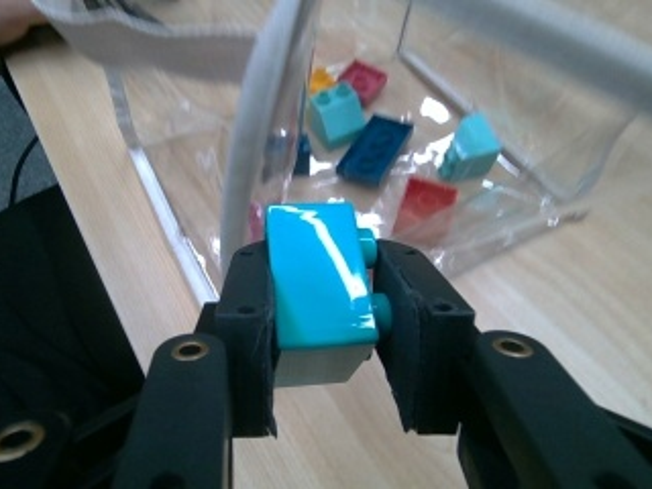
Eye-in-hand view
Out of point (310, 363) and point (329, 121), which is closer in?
Point (310, 363).
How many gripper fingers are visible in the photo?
Two gripper fingers are visible.
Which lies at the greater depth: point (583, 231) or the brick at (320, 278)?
Point (583, 231).
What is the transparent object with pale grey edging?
A clear plastic bag.
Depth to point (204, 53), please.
148 mm.
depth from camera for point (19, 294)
348 mm.
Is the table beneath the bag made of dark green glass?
No, the table has a light wood-grain surface.
